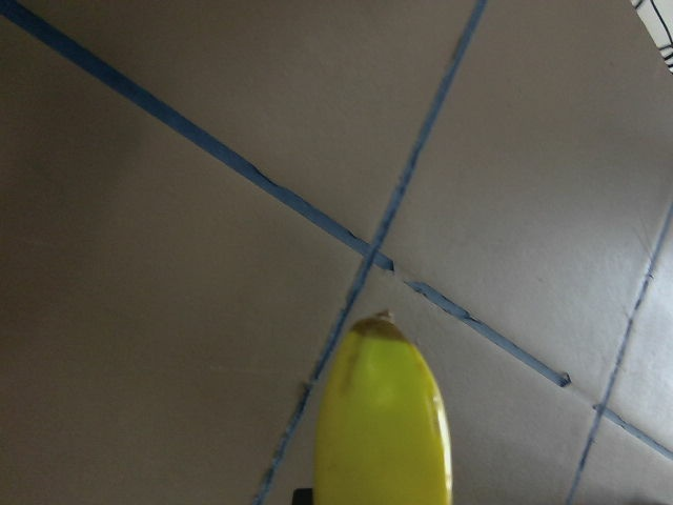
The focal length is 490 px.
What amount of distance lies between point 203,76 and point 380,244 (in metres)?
0.175

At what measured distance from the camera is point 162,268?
0.973 ft

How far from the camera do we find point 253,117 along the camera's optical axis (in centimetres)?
31.7

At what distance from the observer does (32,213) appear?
0.845 feet

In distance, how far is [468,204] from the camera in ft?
1.412

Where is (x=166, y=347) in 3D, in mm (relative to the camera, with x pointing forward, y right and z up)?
(303, -105, -57)

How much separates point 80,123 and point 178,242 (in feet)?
0.275

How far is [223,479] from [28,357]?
14.8 centimetres

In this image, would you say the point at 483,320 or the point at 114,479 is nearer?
the point at 114,479

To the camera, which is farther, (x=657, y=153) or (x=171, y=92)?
(x=657, y=153)

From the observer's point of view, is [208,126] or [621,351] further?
[621,351]

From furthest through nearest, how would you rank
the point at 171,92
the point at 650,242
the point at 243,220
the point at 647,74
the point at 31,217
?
the point at 650,242 → the point at 647,74 → the point at 243,220 → the point at 171,92 → the point at 31,217

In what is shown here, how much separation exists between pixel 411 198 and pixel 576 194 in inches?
8.94

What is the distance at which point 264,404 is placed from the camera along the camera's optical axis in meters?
0.342

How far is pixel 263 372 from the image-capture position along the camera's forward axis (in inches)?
13.37

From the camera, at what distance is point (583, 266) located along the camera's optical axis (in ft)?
1.753

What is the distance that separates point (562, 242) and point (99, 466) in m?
0.457

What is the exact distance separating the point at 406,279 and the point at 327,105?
151mm

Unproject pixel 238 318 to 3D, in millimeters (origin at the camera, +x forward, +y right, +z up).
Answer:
(326, -66, -42)

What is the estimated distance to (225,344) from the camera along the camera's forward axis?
323 mm

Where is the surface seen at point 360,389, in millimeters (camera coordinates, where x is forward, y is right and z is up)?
(160, 8, -44)

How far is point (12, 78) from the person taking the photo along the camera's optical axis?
0.246 metres

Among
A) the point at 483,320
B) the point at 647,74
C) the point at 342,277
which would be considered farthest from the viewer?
the point at 647,74
